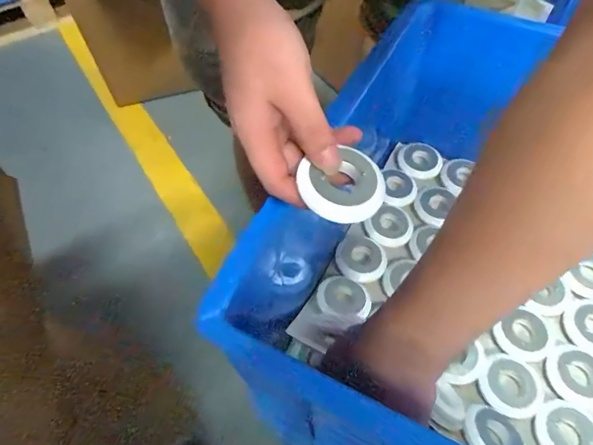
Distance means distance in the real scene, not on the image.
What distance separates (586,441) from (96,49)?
122.1cm

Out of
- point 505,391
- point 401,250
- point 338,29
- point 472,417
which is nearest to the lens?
point 472,417

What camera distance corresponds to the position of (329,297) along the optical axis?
0.426 m

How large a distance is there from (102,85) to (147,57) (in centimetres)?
23.6

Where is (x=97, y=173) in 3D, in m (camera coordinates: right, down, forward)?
(-0.976, -0.239, 1.970)

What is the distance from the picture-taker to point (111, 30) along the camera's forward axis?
104.2cm

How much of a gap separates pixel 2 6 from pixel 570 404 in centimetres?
180.3

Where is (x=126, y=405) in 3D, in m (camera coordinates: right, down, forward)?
(-0.370, 0.398, 0.873)

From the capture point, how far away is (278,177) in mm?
257

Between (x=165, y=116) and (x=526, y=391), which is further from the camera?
(x=165, y=116)

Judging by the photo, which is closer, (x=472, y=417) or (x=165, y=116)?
(x=472, y=417)

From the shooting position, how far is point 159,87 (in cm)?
116.7

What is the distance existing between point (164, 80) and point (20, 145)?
0.931 metres

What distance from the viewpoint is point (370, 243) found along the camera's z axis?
1.524ft

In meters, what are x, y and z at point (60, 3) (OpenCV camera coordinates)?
(-0.895, -0.830, 1.523)

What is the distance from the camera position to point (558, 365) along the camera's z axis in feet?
1.291

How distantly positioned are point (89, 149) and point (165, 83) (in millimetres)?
1048

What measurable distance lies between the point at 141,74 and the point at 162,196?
0.348 metres

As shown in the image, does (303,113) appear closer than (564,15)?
Yes

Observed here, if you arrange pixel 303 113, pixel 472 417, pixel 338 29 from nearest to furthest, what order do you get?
1. pixel 303 113
2. pixel 472 417
3. pixel 338 29

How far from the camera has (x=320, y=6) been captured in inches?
16.10

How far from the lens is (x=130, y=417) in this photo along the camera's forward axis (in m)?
0.858

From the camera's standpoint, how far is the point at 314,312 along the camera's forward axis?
1.368 feet
